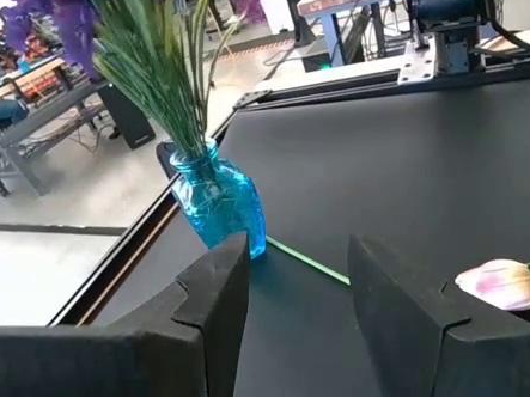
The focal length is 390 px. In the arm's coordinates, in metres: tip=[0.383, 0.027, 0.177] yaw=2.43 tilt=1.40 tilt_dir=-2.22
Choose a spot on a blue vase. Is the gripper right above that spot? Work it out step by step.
Blue vase: at (224, 206)
Going straight down, the gripper lands: below the picture
Error right in the picture ≈ -0.089 m
Error up in the picture ≈ 0.210 m
Picture right, in the arm's axes = (cos(yaw), sin(yaw)) = (cos(2.43), sin(2.43)) = (-0.757, 0.653)
Picture up, in the arm's axes = (-sin(yaw), cos(yaw)) = (-0.653, -0.757)
Move = error right × picture right + error up × picture up = -0.089 × (-0.757, 0.653) + 0.210 × (-0.653, -0.757) = (-0.070, -0.217) m
Goal = tip + move = (0.383, 0.027) + (-0.070, -0.217) = (0.313, -0.190) m
Distance to move = √((-0.070)² + (-0.217)²) = 0.228 m
Lined up (within 0.02 m)? 0.228 ≥ 0.02, so no
